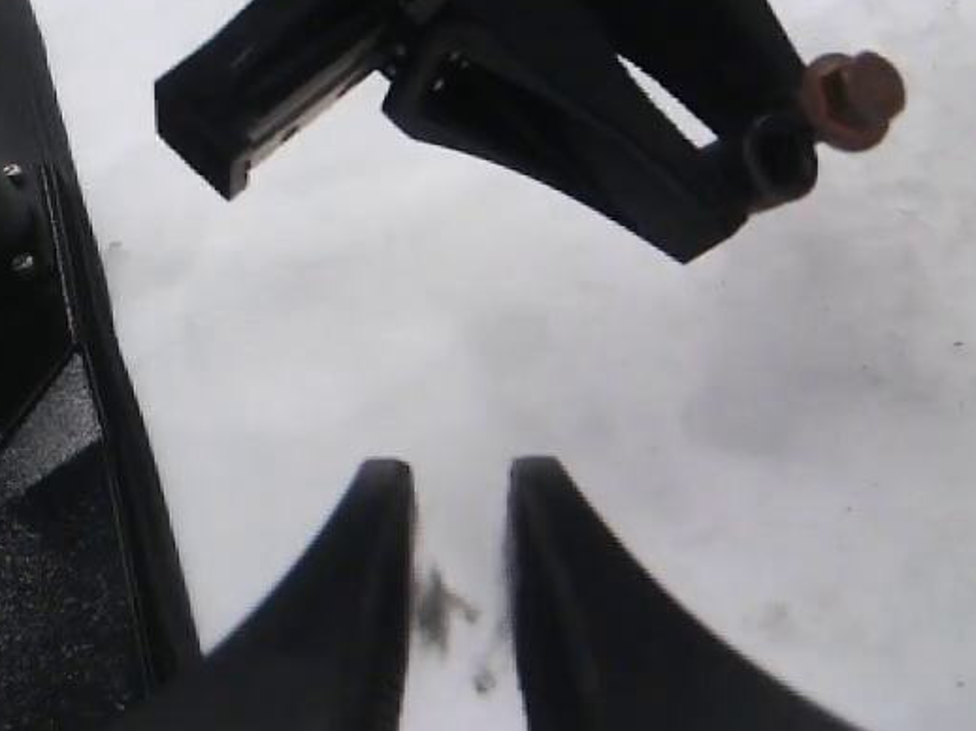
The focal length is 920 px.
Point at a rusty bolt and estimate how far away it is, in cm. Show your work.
Position in the image: (852, 95)
Edge pixels: (850, 57), (855, 150)
Span in pixels = √((855 − 850)² + (150 − 57)²) = 93 px
Actual span ≈ 1.8 cm
Depth = focal length × actual span ÷ span in pixels = 920 × 1.8 ÷ 93 = 17.8 cm
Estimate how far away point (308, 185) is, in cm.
37.3
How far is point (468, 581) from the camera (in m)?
0.237
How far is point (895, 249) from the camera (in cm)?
27.5
